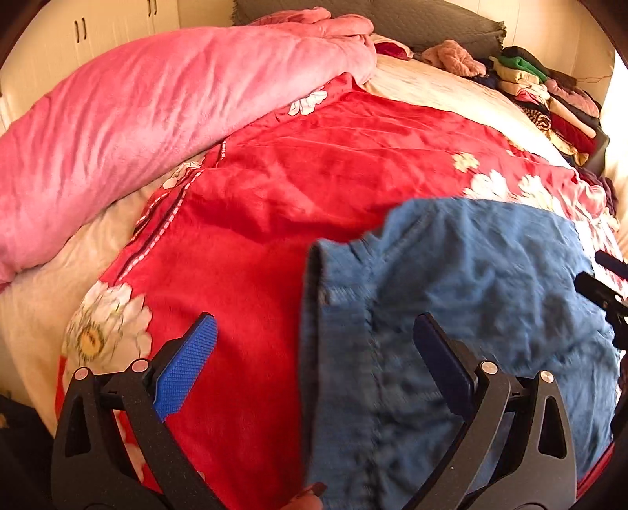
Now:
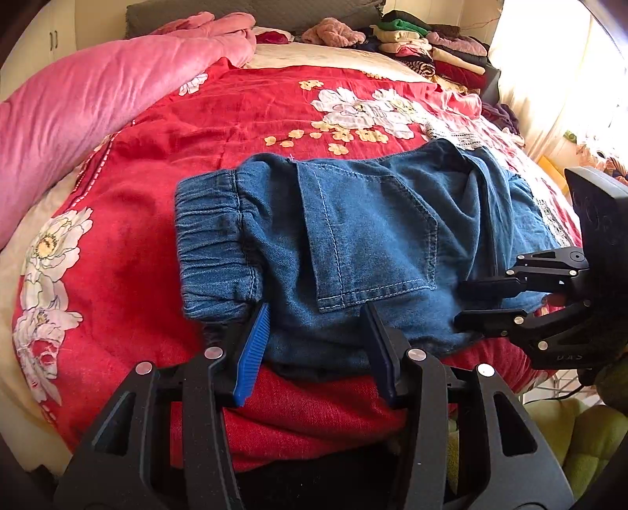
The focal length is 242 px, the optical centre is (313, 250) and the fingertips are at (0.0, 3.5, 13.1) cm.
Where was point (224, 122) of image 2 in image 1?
[354, 209]
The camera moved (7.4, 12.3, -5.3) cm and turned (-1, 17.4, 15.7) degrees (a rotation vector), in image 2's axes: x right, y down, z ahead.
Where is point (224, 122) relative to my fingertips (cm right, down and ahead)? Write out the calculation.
Match in image 1: (354, 209)
Lens distortion: too large to triangulate
Depth by eye ≈ 26.5 cm
Right of the camera ≈ -11.5 cm
Down from the camera ≈ -16.4 cm
From the fingertips = (right, down, depth) - fingertips = (-11.5, -16.4, 26.5) - (0.0, 3.5, 13.1) = (-11.5, -19.9, 13.4) cm
Between the fingers? no
